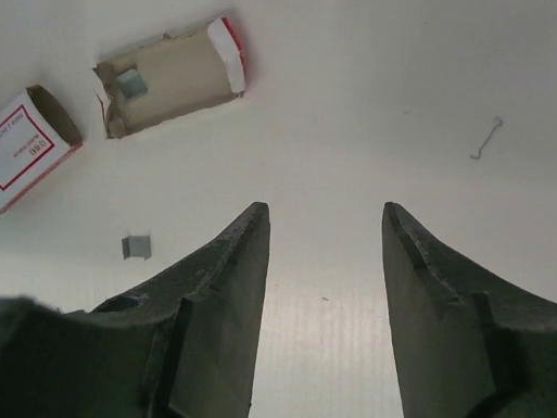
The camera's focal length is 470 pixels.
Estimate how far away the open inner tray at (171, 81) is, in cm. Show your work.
True size ≈ 3.8 cm
Edge pixels: (158, 40), (183, 114)
Apparent size = √((183 − 158)² + (114 − 40)²) = 78 px
Depth = focal length × true size / apparent size = 470 × 3.8 / 78 = 22.9 cm
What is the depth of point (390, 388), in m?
0.22
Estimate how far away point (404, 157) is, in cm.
20.8
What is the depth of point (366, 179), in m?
0.21
